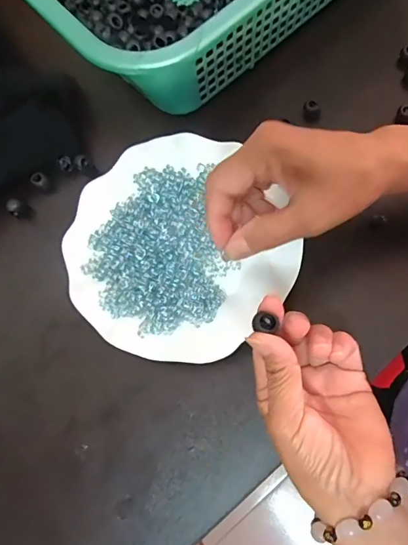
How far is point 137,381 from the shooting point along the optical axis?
0.344 m

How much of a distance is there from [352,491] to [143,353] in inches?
6.89

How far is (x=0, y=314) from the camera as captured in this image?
15.29 inches

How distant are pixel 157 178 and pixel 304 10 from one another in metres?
0.208

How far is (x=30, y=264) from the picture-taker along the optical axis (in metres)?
0.401

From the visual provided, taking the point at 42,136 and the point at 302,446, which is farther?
the point at 42,136

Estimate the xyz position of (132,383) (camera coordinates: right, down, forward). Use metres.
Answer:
(-0.049, 0.088, 0.344)

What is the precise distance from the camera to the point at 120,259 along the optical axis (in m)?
0.355

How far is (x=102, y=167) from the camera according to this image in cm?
42.0

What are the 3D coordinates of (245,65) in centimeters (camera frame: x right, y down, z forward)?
(4.5, -18.8, 39.0)

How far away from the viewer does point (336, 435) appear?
0.230 meters

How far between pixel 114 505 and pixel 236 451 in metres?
0.097

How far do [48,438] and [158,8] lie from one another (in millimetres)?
384

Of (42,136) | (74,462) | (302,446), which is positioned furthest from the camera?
(42,136)

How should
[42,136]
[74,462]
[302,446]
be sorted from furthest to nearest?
[42,136], [74,462], [302,446]

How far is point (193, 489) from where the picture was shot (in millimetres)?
312

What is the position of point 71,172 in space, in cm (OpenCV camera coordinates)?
(-11.0, -8.9, 41.4)

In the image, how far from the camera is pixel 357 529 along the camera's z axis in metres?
0.215

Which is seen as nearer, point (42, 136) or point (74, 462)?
point (74, 462)

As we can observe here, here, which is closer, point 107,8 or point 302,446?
point 302,446

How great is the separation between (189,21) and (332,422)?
0.368 metres

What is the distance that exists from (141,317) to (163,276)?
0.036 meters

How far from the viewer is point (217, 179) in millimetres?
266
